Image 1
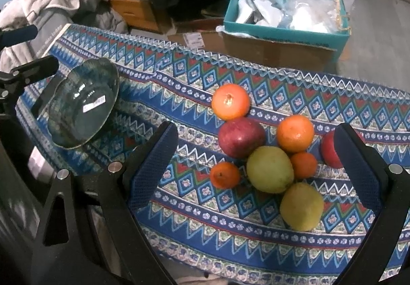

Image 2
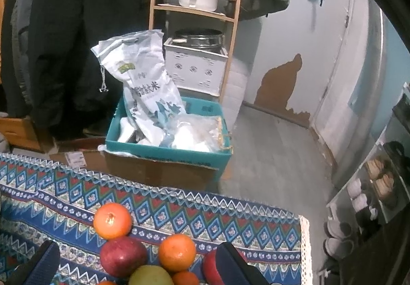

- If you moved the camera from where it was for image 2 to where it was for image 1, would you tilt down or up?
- down
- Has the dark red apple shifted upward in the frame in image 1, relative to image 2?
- yes
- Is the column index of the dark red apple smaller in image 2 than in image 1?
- yes
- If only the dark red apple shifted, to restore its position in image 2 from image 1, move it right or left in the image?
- left
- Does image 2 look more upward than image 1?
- yes
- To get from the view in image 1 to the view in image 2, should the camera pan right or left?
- right
